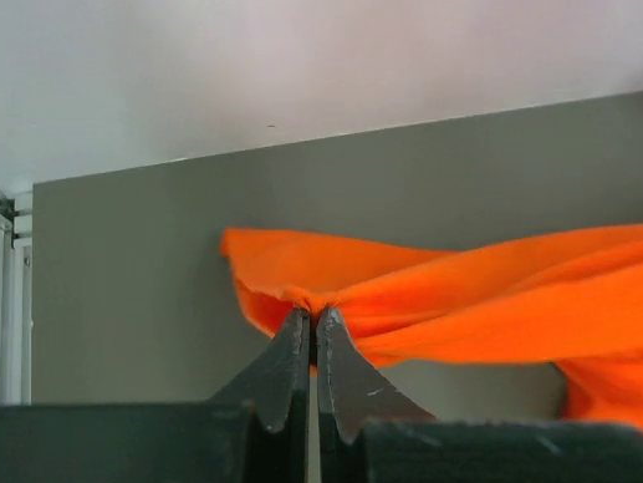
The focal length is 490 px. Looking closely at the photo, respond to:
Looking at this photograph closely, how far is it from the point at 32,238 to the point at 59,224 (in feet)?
0.105

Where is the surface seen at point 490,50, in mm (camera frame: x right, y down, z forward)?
(178, -201, 520)

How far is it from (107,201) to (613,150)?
62.2cm

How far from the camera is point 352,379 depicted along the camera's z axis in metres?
0.090

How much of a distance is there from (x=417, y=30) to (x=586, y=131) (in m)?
0.296

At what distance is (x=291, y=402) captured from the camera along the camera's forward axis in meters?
0.079

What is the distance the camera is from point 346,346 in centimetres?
11.0

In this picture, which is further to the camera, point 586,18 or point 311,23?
point 586,18

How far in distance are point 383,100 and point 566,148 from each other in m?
0.245

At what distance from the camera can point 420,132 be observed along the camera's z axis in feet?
2.006

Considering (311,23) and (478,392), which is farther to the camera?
(478,392)

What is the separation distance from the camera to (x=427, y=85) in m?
0.550

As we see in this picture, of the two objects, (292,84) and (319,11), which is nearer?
(319,11)

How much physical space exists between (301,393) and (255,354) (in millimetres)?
428

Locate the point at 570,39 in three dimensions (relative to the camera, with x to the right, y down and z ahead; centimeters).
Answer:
(26.7, -21.7, 53.0)

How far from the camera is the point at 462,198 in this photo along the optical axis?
0.579 m

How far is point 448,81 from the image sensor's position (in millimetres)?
554

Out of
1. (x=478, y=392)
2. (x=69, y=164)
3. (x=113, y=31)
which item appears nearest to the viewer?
(x=113, y=31)

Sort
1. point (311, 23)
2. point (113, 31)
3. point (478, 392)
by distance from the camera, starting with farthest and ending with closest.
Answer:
point (478, 392) → point (311, 23) → point (113, 31)

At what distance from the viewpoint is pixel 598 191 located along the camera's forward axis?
59.2 centimetres

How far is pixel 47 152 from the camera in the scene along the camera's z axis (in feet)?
1.710

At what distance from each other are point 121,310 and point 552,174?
1.726 ft

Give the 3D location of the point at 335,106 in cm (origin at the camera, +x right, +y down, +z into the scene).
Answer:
(1.5, -15.1, 55.2)
